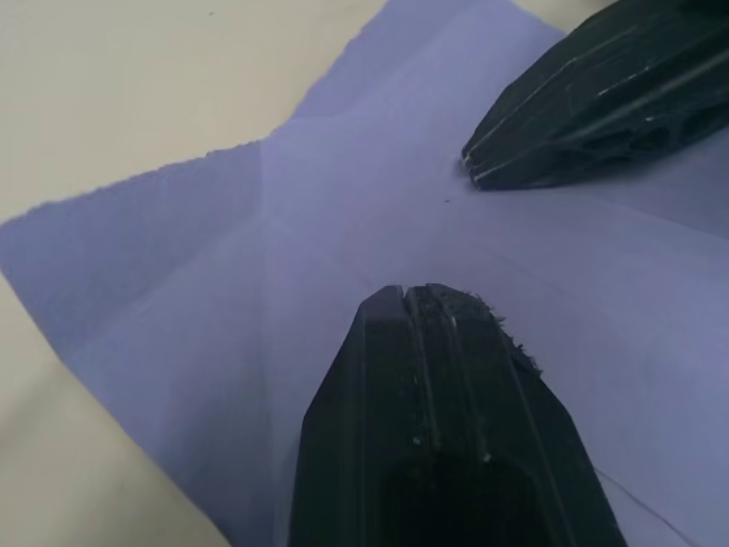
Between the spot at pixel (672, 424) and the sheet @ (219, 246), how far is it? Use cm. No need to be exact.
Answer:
About 9 centimetres, straight-line.
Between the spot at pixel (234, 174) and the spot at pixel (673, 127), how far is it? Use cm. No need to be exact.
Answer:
About 9 centimetres, straight-line.
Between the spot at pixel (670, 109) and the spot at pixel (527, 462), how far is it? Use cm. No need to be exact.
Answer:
About 7 centimetres, straight-line.
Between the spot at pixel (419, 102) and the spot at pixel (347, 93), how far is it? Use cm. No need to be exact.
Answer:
About 2 centimetres, straight-line.
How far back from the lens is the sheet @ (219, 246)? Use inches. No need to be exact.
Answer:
About 4 inches from the camera.
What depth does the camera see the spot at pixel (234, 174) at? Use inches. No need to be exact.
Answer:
Its depth is about 4 inches.
